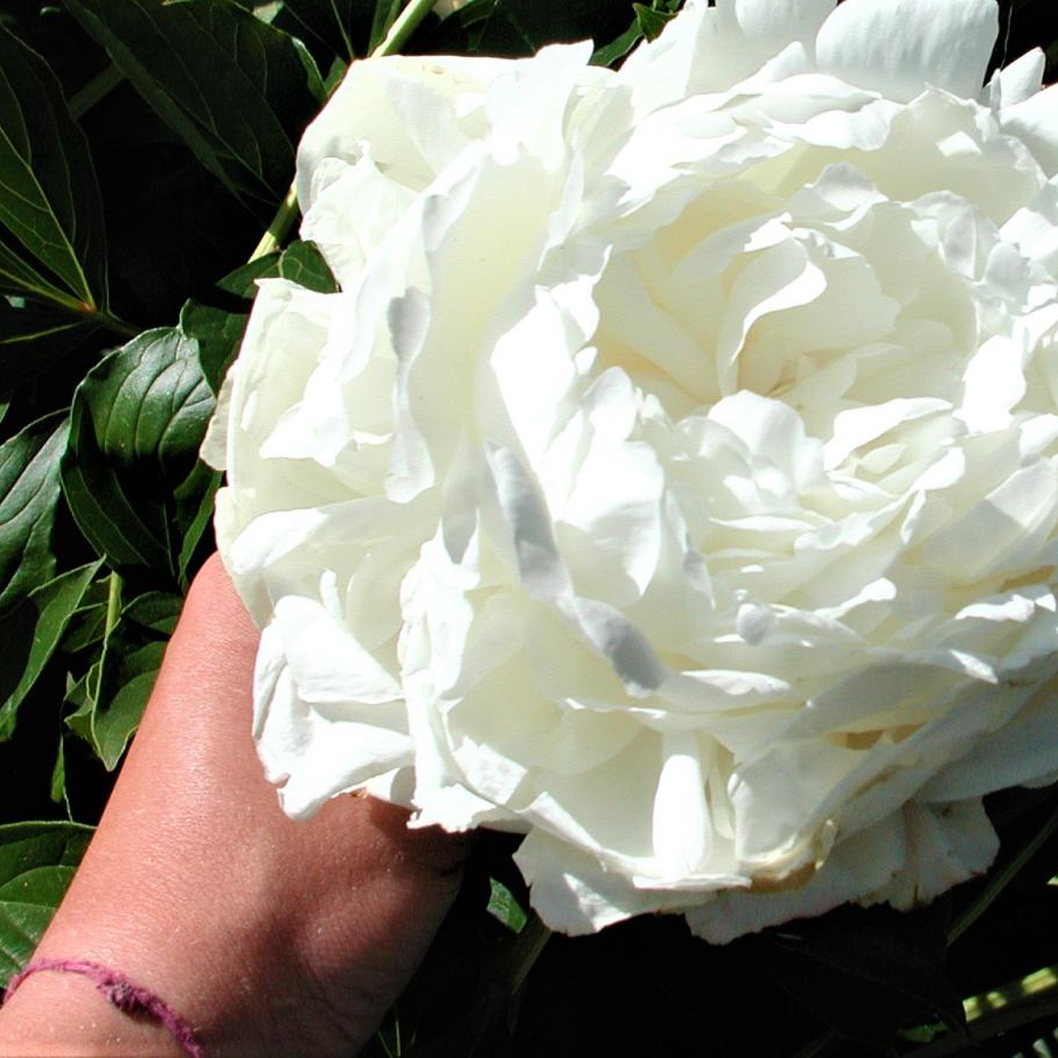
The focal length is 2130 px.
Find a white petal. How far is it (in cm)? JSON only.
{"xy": [913, 36], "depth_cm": 35.1}
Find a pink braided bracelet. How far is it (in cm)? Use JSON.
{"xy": [117, 996], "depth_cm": 37.3}
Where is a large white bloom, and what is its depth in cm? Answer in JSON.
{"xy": [742, 449], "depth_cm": 33.2}
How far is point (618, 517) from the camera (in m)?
0.318
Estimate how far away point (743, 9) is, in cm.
34.4
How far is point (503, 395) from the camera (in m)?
0.325
